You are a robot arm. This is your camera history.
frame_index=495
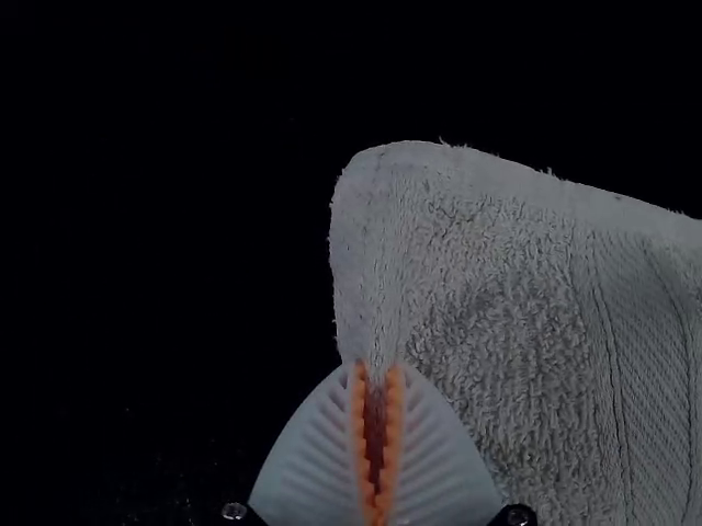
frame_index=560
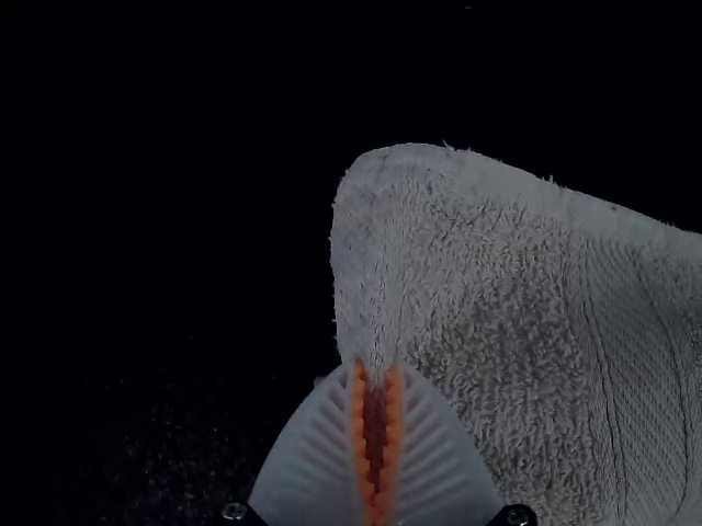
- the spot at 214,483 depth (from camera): 0.186 metres.
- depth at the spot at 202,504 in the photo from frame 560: 0.185 metres.
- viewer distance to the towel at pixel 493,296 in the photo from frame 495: 0.160 metres.
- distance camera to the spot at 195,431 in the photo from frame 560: 0.190 metres.
